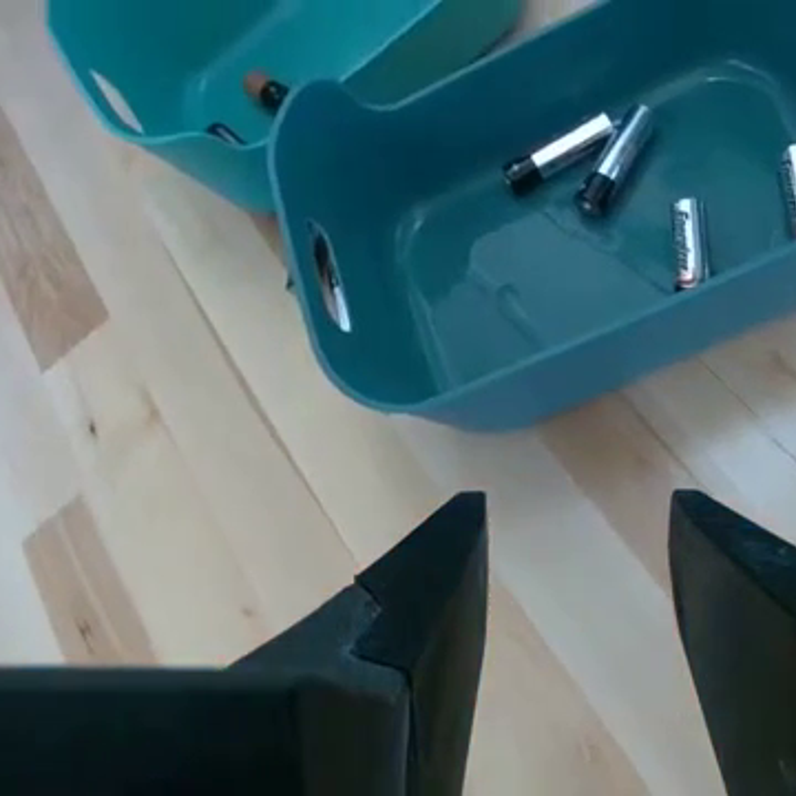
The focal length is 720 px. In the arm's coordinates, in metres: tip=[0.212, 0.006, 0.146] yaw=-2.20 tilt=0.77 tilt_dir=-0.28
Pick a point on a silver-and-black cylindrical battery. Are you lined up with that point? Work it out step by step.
Silver-and-black cylindrical battery: at (606, 180)
Where the gripper would land, going straight down: (673, 606)
Error right in the picture ≈ -0.011 m
Error up in the picture ≈ 0.164 m
Picture right, in the arm's axes = (cos(yaw), sin(yaw)) = (cos(-2.20), sin(-2.20)) = (-0.589, -0.808)
Picture up, in the arm's axes = (-sin(yaw), cos(yaw)) = (0.808, -0.589)
Move = error right * picture right + error up * picture up = -0.011 * (-0.589, -0.808) + 0.164 * (0.808, -0.589) = (0.139, -0.088) m
New position = tip + move = (0.212, 0.006) + (0.139, -0.088) = (0.351, -0.082) m
Distance to move = sqrt(0.139^2 + (-0.088)^2) = 0.165 m
Lined up (within 0.02 m)? 0.165 >= 0.02, so no
